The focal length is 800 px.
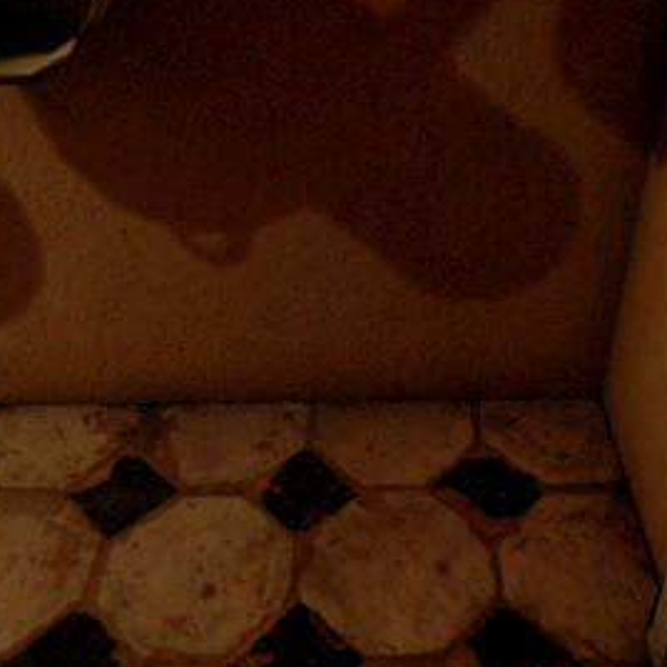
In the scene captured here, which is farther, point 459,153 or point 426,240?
point 426,240

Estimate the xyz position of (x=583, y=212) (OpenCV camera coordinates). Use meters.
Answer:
(0.36, -0.17, 1.14)

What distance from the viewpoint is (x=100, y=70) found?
3.45 feet

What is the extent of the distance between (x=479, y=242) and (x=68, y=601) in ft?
2.51

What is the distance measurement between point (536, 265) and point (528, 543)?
0.41 meters

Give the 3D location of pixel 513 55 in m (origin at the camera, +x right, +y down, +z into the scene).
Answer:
(0.23, -0.35, 1.01)

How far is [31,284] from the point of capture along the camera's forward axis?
4.14 ft

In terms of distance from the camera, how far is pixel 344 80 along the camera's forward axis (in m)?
1.04

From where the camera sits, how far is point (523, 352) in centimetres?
130

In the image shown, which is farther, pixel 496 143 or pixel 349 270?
pixel 349 270

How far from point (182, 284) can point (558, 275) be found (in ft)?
1.90

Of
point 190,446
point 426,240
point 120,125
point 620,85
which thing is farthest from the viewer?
point 190,446

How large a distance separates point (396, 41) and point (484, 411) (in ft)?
2.05

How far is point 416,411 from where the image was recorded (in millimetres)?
1343

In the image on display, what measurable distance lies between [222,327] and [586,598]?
68 centimetres

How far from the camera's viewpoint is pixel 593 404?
1333 millimetres

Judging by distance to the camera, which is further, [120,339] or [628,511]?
[120,339]

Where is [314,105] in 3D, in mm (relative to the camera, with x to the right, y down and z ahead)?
(-22, -302, 1064)

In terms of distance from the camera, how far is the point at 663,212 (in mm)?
1025

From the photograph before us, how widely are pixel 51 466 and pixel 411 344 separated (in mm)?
612

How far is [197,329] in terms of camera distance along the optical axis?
1.30 metres

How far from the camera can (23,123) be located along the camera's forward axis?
1.10m

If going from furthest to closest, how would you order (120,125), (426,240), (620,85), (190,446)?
1. (190,446)
2. (426,240)
3. (120,125)
4. (620,85)
